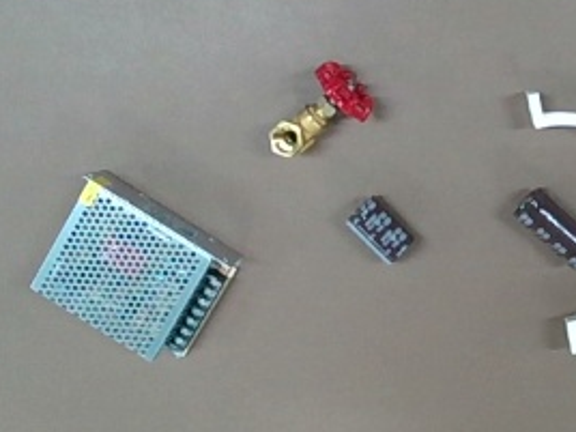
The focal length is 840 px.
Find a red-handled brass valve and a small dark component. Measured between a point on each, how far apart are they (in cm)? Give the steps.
Red-handled brass valve: at (293, 136), depth ≈ 62.3 cm
Small dark component: at (542, 216), depth ≈ 61.0 cm
Offset across the image ≈ 19.3 cm
Depth offset = 62.3 - 61.0 = 1.3 cm
Distance = √(offset across the image² + depth offset²) = √(19.3² + 1.3²) = 19.3 cm
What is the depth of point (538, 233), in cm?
61.4
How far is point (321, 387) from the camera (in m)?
0.67
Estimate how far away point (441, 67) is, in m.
0.63
